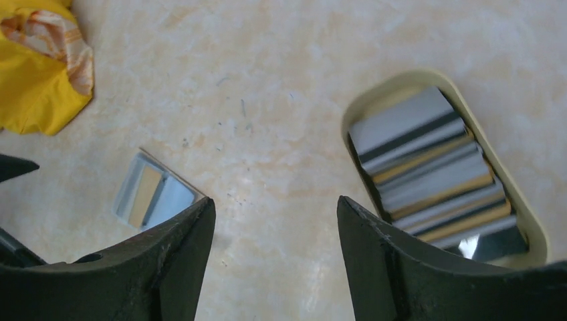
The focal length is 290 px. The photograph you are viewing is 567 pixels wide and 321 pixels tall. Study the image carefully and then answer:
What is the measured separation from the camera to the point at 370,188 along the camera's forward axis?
259mm

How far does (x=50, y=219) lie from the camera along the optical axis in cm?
51.4

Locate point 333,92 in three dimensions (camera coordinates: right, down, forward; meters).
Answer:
(0.055, -0.077, 0.318)

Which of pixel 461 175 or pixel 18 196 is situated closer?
pixel 461 175

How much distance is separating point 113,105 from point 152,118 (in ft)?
0.33

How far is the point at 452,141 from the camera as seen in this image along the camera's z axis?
0.750 ft

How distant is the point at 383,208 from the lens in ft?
0.83

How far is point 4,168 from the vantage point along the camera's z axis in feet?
1.17

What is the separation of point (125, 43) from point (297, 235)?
0.43 meters

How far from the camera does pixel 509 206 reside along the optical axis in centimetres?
21.6

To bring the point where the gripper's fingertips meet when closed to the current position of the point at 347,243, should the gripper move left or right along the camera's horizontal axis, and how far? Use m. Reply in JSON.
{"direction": "right", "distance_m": 0.032}

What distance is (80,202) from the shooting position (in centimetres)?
48.3

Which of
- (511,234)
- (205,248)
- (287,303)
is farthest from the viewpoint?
(287,303)

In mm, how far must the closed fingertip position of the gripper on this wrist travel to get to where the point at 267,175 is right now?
192

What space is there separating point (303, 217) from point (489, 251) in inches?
6.54

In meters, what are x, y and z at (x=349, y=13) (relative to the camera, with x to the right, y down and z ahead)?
(0.074, -0.167, 0.322)

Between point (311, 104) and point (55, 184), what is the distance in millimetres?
500

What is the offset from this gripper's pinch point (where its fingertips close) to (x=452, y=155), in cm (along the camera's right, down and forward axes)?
(13.9, -2.6, 8.1)

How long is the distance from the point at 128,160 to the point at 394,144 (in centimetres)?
38.9

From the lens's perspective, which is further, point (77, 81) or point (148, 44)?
point (77, 81)

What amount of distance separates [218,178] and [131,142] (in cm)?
18.1

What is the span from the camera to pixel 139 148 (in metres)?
0.44

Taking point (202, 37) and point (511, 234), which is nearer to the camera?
point (511, 234)

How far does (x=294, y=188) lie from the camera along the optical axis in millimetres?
323

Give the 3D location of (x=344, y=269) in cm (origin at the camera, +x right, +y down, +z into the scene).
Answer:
(6.1, 10.7, 28.9)

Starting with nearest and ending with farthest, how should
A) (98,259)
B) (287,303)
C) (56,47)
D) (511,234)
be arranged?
(98,259), (511,234), (287,303), (56,47)

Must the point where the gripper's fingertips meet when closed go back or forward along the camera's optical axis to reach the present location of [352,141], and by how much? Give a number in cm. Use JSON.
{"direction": "forward", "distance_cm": 12.9}
